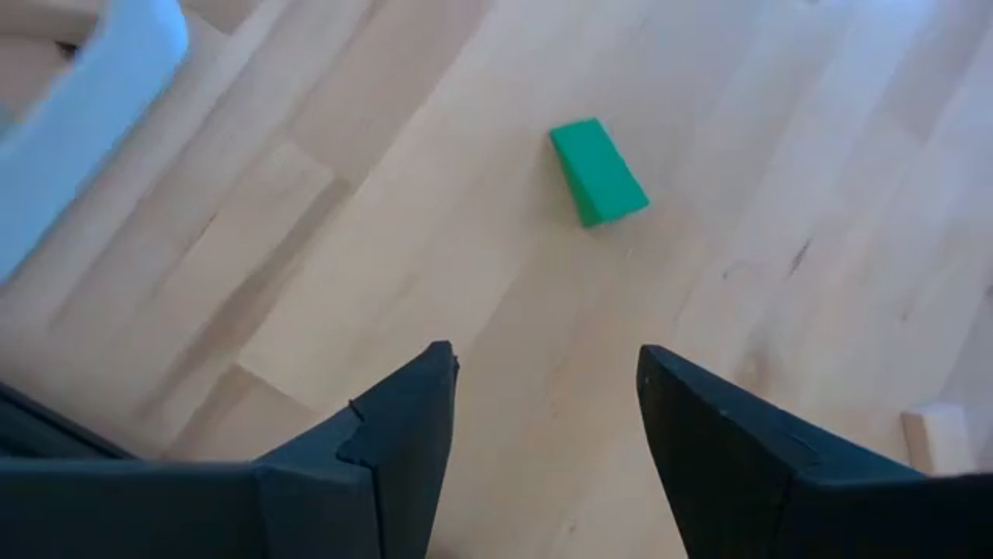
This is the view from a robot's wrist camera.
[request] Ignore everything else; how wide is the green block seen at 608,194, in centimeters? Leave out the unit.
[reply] 3.3
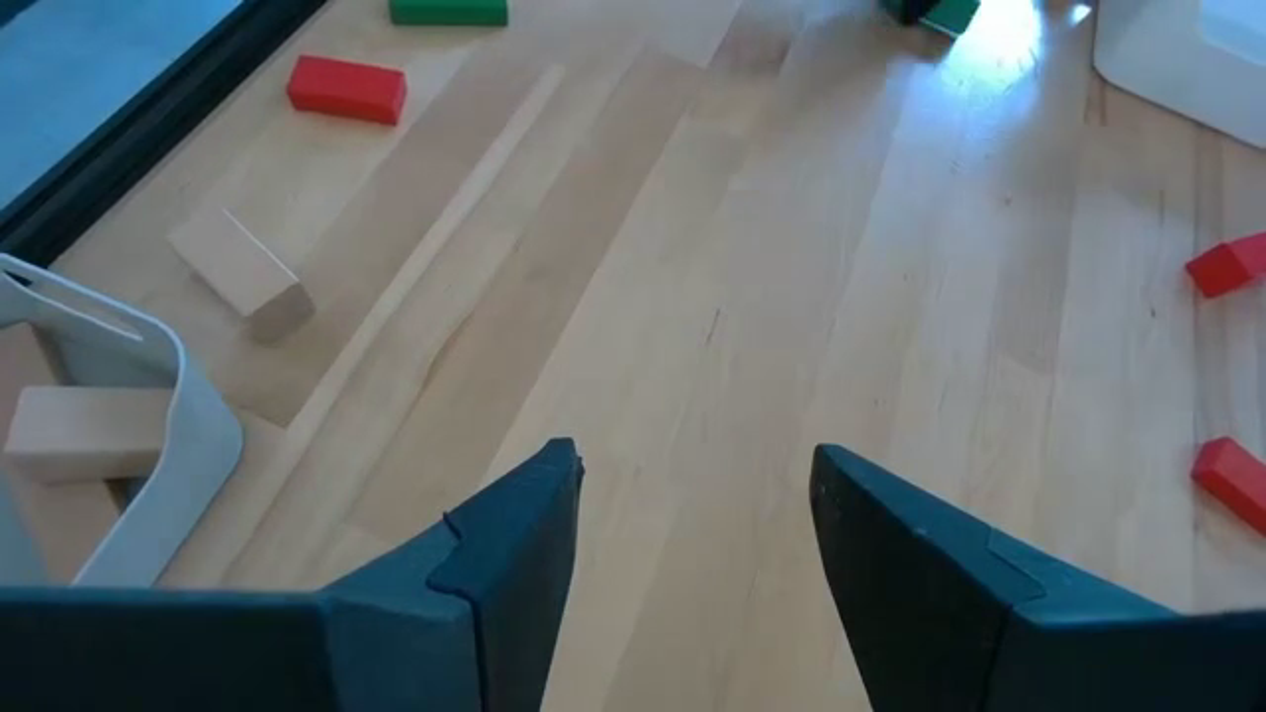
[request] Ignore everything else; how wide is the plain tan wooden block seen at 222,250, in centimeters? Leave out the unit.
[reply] 3.0
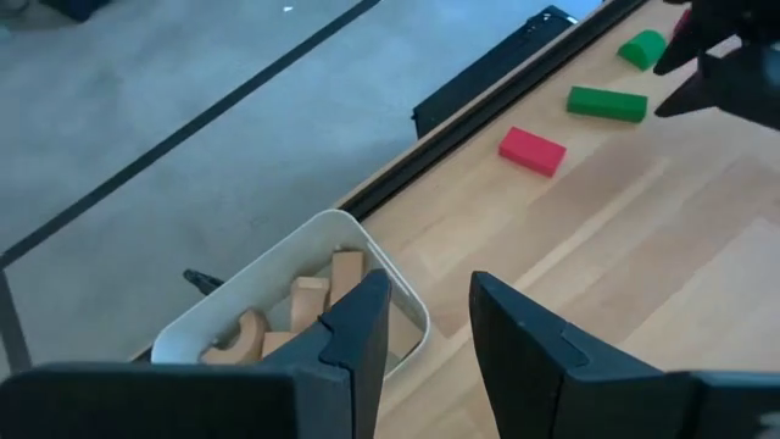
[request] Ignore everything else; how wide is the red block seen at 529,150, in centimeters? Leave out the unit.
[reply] 3.4
